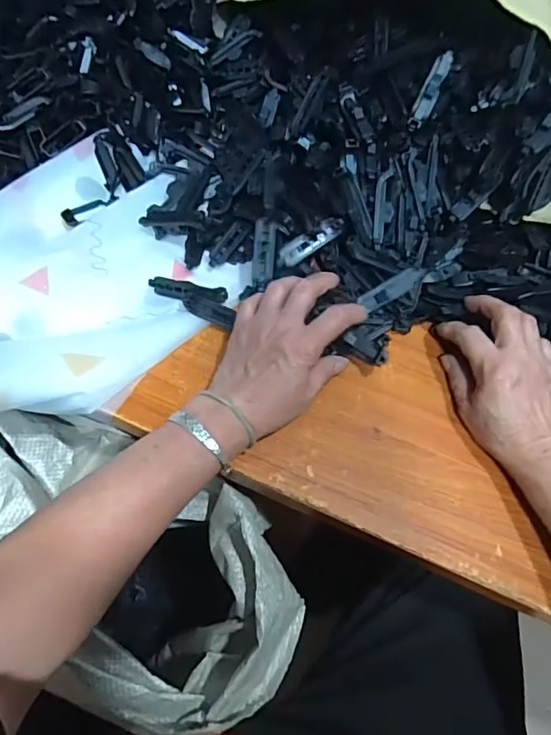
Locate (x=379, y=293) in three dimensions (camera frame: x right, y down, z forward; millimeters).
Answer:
(92, -66, 431)

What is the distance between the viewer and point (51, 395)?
0.396 metres

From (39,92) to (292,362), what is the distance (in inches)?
15.79

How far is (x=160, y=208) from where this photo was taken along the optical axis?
1.653 ft

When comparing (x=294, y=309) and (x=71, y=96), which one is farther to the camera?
(x=71, y=96)

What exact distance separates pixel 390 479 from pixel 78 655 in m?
0.296

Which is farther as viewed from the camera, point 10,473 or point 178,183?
point 178,183

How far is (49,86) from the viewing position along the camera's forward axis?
50.5 cm

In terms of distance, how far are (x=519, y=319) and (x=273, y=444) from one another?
0.757 ft

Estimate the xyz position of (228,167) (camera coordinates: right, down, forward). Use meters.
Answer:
(-0.049, -0.207, 0.501)

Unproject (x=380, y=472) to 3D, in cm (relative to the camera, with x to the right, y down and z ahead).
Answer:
(8.8, 8.9, 40.9)

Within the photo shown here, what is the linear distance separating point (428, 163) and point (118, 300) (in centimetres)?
32.7

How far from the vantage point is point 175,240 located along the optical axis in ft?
1.646

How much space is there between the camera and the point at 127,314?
1.508ft

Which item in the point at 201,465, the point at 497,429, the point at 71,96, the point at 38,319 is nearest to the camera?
the point at 201,465

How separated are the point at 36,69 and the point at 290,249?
0.333m

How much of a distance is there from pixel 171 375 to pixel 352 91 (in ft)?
1.077

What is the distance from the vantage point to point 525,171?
45.2 centimetres

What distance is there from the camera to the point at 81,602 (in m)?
0.283

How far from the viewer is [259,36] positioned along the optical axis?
1.904 ft

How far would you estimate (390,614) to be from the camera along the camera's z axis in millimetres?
466

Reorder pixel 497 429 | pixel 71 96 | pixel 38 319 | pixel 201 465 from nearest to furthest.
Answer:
1. pixel 201 465
2. pixel 497 429
3. pixel 38 319
4. pixel 71 96

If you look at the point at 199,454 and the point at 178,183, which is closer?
the point at 199,454
